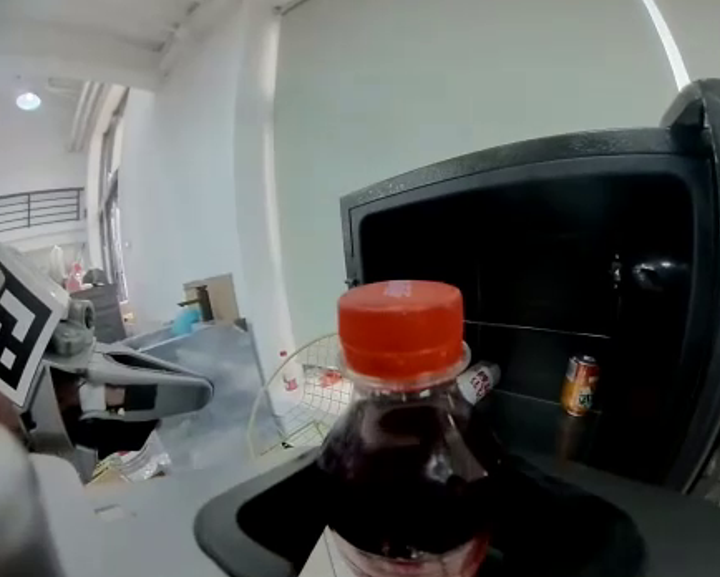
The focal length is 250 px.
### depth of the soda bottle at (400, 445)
Roughly 6.8 cm.

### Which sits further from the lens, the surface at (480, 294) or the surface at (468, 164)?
The surface at (480, 294).

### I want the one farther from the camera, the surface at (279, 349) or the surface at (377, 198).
The surface at (279, 349).

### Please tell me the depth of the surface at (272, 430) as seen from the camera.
Roughly 105.3 cm.

